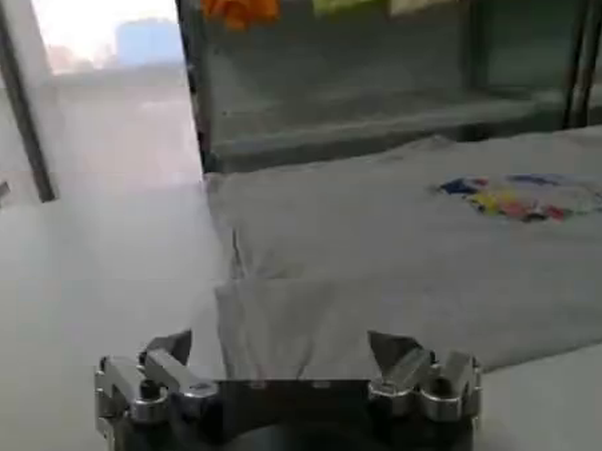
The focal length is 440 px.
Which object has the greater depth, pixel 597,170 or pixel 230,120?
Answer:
Pixel 230,120
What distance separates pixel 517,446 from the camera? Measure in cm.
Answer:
21.0 centimetres
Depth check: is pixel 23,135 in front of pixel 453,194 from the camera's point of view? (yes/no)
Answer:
No
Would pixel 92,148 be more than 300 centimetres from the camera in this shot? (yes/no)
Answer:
No
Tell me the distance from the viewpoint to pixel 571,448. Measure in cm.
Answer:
20.8 centimetres
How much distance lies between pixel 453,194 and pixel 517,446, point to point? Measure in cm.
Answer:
33.9 centimetres
